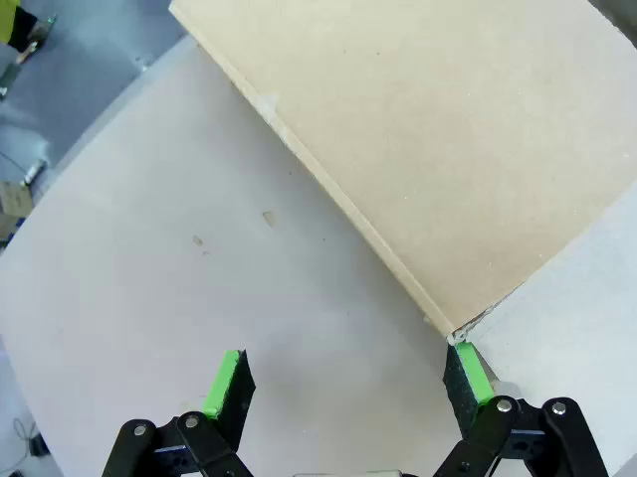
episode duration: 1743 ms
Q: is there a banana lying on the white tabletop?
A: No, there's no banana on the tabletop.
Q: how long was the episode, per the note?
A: 1743 ms
Q: Report the depth value at the surface at (x=165, y=348). Answer in a sentence.
A: Relative to the camera, the surface at (x=165, y=348) sits at a depth of 256 mm.
Q: Estimate the camera's range to the box located at (x=448, y=149). Answer in a sentence.
A: The z-distance from the camera to the box located at (x=448, y=149) is 128 mm.
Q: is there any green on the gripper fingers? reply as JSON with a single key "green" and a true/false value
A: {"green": true}
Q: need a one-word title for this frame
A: Gripper
